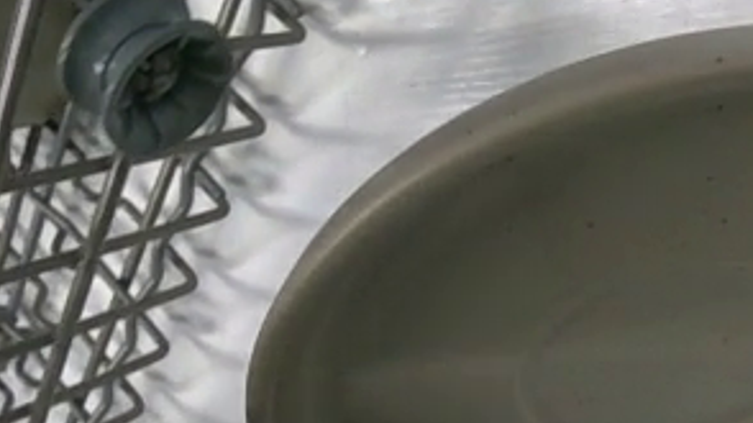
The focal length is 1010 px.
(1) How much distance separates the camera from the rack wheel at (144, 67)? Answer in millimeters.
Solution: 182 mm.
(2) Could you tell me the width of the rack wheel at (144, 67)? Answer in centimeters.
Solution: Looks like 3.1 cm.
